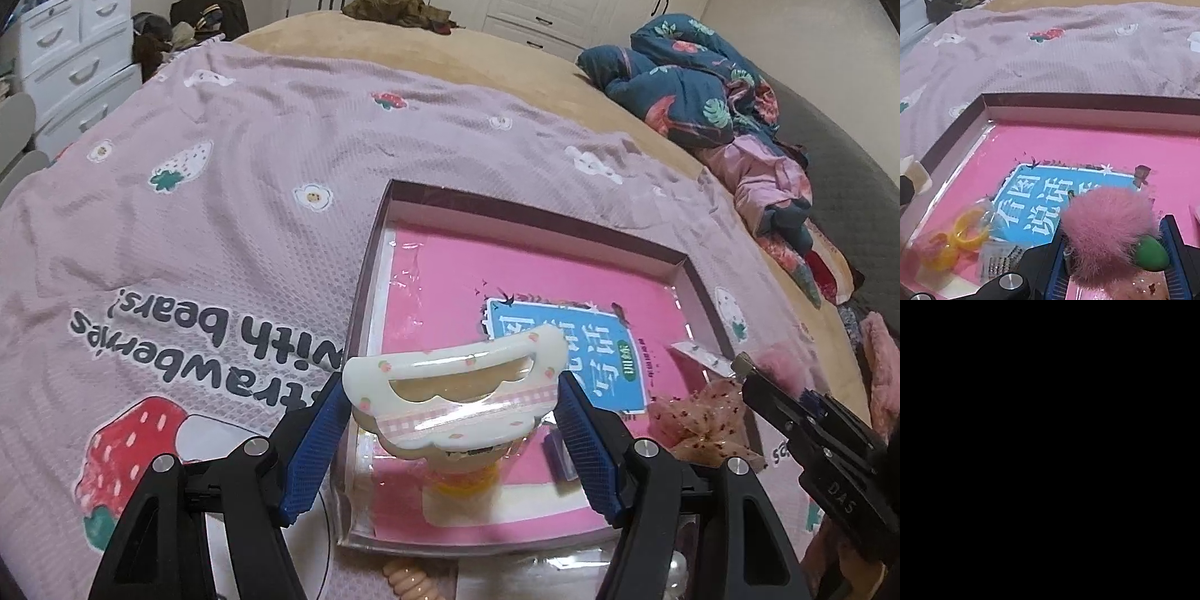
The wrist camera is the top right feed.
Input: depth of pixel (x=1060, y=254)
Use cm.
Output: 9.4 centimeters
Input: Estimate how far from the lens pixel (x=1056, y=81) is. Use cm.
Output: 39.2 centimeters
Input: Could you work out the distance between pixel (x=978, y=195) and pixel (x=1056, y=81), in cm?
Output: 18.3 centimeters
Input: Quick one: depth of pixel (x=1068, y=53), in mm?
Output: 446 millimeters
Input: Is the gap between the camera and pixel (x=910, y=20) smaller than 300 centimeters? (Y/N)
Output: Y
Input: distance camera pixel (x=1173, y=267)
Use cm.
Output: 8.3 centimeters
